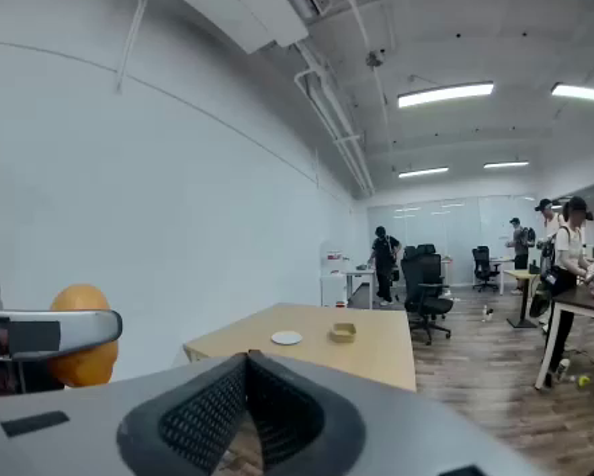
Input: Is the point at (409, 121) or the point at (422, 167) the nearer one?
Output: point at (409, 121)
Input: Judging from the image, how far is the fruit at (85, 369) from the point at (372, 129)? In m, please. No need to be exact. Leave out the unit.
Output: 4.9
Input: Check whether the point at (372, 129) lies at a greater depth than the fruit at (85, 369). (Y/N)
Output: Y
Input: What distance is there between the point at (409, 121) and the point at (277, 179)? In m, please. No need to be exact. Leave out the unit.
Output: 3.6
Input: In this image, which is closer: the point at (196, 186) or the point at (380, 203)?
Output: point at (196, 186)
Input: Work out how far the point at (386, 159) is from the camera's viewpoint. In m, please. No need to be exact. Leave out the unit.
Output: 5.1
